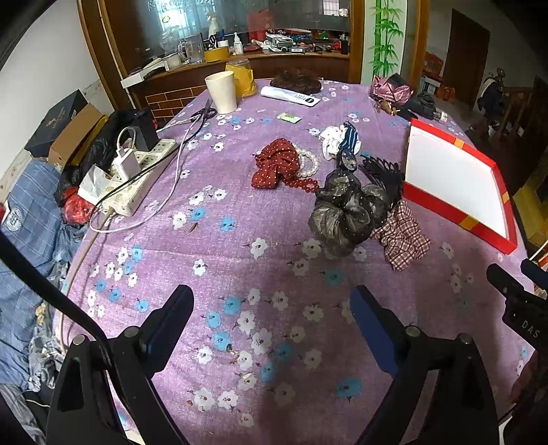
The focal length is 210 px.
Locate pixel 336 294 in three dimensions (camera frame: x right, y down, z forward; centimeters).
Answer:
(6.9, 7.1, 21.5)

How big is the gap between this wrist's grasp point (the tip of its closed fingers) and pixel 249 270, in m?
0.113

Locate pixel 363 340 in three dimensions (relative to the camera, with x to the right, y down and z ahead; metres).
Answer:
(0.095, 0.116, 0.182)

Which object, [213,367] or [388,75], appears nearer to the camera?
[213,367]

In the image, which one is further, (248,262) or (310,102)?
(310,102)

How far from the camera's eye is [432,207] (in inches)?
10.09

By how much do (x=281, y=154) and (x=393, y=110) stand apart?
0.391 metres

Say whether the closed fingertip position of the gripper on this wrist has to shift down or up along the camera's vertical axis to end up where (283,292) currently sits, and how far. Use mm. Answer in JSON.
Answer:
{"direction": "down", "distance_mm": 34}

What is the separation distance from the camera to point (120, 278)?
245mm

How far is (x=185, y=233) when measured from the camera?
277mm

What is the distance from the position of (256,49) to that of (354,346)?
1.030 meters

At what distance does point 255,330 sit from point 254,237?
11.3 centimetres

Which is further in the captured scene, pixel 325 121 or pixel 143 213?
pixel 325 121

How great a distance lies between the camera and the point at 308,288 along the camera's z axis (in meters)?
0.222

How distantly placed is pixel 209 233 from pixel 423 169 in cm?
38.4

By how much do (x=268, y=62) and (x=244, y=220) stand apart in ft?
2.405

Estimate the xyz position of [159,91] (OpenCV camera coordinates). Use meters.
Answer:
(-0.598, -0.731, 0.822)

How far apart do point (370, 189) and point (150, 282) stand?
0.301 meters

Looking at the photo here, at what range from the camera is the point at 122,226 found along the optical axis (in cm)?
29.5

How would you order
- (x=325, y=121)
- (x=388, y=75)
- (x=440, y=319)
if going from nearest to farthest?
(x=440, y=319) → (x=325, y=121) → (x=388, y=75)

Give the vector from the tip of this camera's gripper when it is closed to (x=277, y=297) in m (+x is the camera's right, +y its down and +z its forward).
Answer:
(0.006, 0.039, 0.088)

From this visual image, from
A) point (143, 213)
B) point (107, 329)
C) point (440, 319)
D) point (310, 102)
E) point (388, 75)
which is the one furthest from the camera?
point (388, 75)

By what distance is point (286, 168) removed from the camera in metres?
0.272

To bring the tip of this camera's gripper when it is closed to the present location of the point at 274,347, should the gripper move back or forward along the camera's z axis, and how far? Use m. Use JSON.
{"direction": "forward", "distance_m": 0.059}

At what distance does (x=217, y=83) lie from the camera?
1.282 ft

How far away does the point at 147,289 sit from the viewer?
0.234m

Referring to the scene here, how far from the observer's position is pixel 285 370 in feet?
0.575
